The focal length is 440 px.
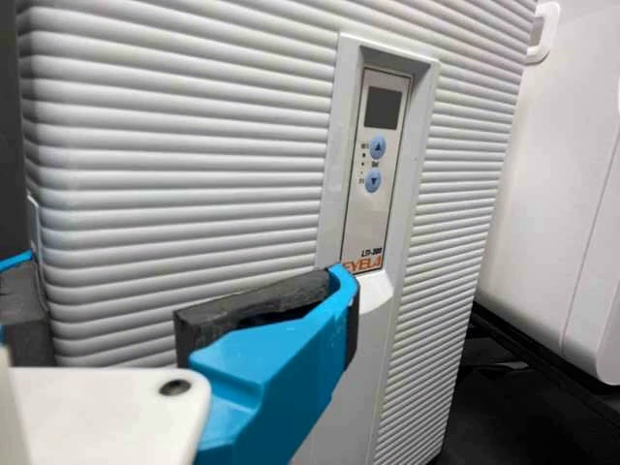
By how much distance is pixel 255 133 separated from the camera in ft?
0.626

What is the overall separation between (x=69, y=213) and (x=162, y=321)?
59 mm

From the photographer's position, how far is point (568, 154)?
13.04 inches

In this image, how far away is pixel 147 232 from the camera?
17.4 centimetres

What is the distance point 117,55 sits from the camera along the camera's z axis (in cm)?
15.2

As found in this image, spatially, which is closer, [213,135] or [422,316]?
[213,135]

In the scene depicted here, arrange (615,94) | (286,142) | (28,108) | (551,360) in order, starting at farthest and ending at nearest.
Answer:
(551,360) → (615,94) → (286,142) → (28,108)

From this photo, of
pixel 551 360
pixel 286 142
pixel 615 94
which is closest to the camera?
pixel 286 142

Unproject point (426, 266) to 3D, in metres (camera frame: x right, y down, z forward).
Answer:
(0.083, 0.026, 0.303)

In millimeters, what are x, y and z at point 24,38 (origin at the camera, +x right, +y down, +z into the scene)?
(-95, -64, 147)

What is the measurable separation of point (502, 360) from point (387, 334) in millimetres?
373

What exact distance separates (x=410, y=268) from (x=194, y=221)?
0.528 ft

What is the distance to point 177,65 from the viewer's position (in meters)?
0.164

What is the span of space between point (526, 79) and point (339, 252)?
0.788 feet

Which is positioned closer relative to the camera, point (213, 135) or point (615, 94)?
point (213, 135)

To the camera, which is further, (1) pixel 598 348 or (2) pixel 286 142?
(1) pixel 598 348

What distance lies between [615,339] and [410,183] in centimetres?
19.4

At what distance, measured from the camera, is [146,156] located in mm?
166

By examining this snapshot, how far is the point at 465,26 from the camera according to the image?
0.259 m

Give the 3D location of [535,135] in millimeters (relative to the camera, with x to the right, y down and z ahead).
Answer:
(185, -76, 356)

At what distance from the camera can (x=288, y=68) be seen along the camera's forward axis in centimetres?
19.2

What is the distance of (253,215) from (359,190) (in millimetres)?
70

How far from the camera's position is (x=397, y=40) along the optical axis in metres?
0.228
